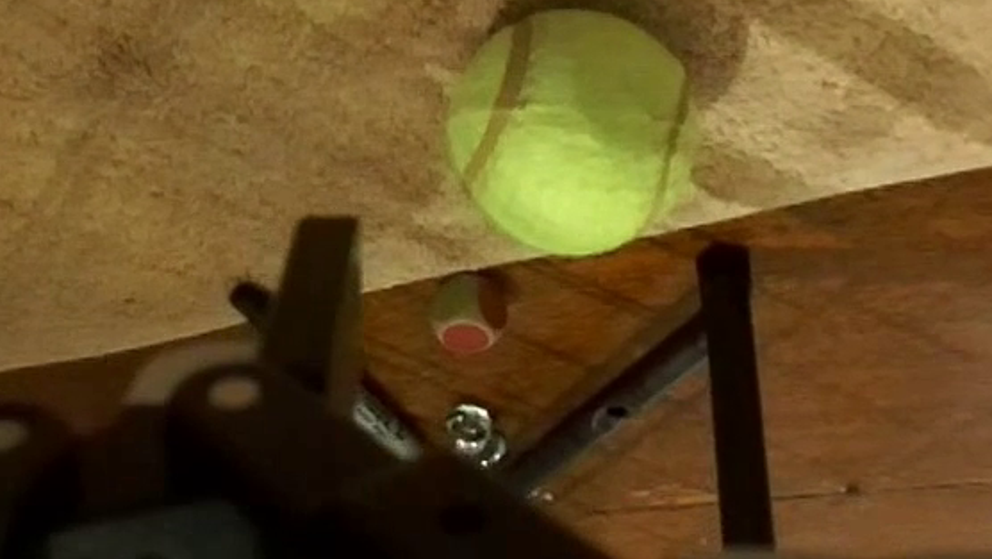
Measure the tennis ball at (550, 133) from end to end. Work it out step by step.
Real size ≈ 6.0 cm
Edges: (446, 133), (691, 133)
Size in the image = 691 - 446 = 245 px
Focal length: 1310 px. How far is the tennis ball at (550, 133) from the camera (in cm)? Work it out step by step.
Depth = focal length · real size / size in the image = 1310 · 6.0 / 245 = 32.1 cm
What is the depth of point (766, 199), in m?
0.391
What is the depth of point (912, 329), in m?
0.435
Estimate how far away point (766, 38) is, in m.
0.345
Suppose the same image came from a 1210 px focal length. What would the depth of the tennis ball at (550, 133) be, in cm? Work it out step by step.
Depth = focal length · real size / size in the image = 1210 · 6.0 / 245 = 29.6 cm
